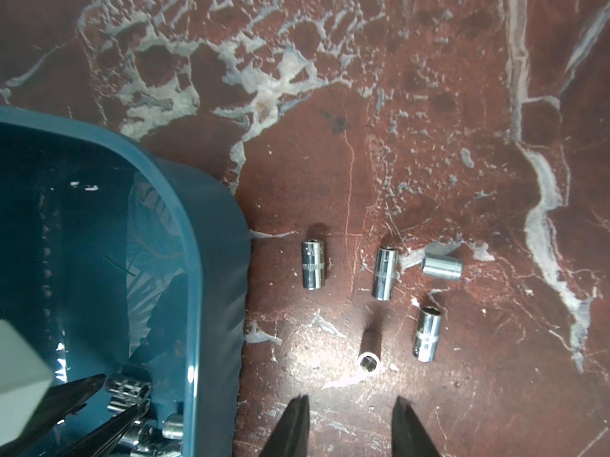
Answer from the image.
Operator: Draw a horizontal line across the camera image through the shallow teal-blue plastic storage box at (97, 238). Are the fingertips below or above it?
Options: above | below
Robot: below
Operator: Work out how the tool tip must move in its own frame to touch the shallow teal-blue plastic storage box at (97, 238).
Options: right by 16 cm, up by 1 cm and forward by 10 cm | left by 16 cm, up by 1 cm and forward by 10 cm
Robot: left by 16 cm, up by 1 cm and forward by 10 cm
